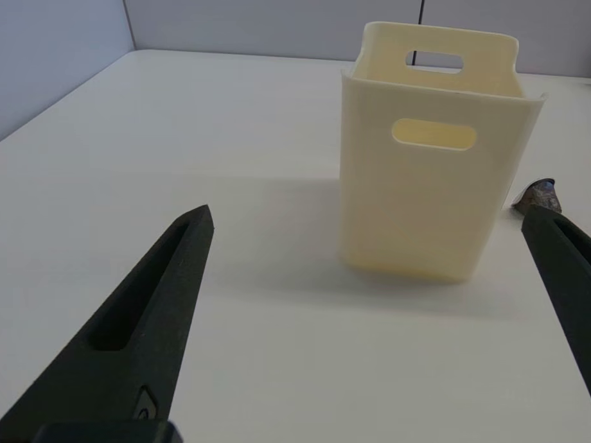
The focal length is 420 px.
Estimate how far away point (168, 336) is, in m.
0.085
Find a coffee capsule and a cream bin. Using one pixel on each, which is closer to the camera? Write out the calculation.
Coffee capsule: pixel (539, 196), depth ≈ 30.9 cm
Cream bin: pixel (435, 192), depth ≈ 22.7 cm
Compare the depths: 22.7 < 30.9
Closer: cream bin
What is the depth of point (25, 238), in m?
0.278
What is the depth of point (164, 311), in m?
0.083
